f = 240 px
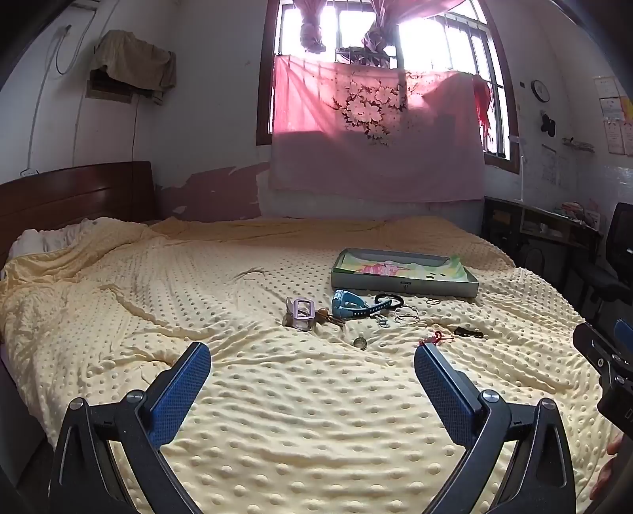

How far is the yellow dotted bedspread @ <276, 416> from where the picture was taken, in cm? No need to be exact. That's 21 centimeters.
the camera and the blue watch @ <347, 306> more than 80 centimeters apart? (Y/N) N
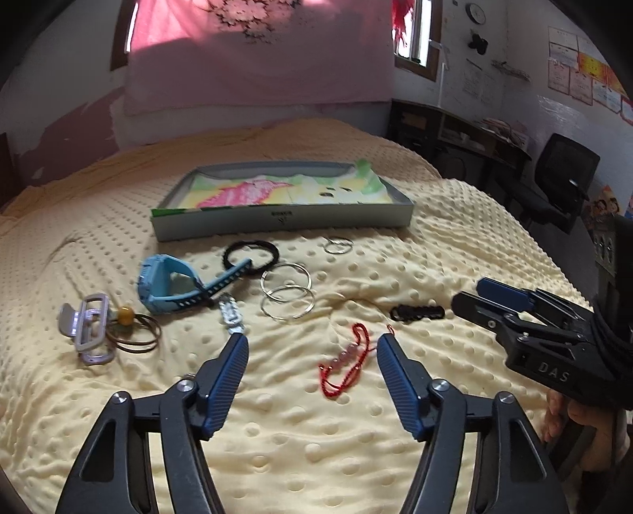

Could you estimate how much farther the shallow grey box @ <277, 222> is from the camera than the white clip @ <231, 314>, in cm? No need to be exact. 9 centimeters.
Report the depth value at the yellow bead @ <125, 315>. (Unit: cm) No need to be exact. 17 centimeters.
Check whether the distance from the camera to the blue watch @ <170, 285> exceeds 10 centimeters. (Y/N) Y
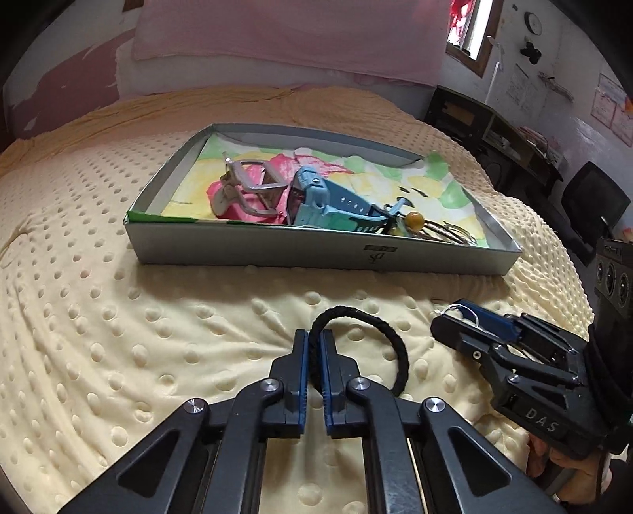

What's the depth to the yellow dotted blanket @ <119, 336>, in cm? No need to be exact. Depth: 10 centimeters.
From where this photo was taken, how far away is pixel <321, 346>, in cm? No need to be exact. Approximately 10 centimeters.
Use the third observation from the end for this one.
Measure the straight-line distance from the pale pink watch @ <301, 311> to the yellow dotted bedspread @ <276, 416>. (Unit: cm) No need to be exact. Just about 22 centimeters.
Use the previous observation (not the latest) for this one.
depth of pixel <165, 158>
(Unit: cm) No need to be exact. That's 77 centimeters.
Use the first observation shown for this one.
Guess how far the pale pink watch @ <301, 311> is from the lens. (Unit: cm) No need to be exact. That's 41 centimeters.
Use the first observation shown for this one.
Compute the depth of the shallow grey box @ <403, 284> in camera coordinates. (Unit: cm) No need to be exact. Depth: 50 centimeters.
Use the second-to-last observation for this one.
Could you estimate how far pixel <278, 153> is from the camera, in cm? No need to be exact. 77 centimeters.
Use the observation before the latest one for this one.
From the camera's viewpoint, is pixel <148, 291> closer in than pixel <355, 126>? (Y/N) Y
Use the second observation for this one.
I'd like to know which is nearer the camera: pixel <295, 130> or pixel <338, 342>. Pixel <338, 342> is closer.
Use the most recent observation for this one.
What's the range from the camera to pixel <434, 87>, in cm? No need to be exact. 79 centimeters.
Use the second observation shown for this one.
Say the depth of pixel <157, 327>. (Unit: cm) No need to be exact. Depth: 17 centimeters.
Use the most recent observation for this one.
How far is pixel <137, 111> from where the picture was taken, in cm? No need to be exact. Looks like 53 centimeters.
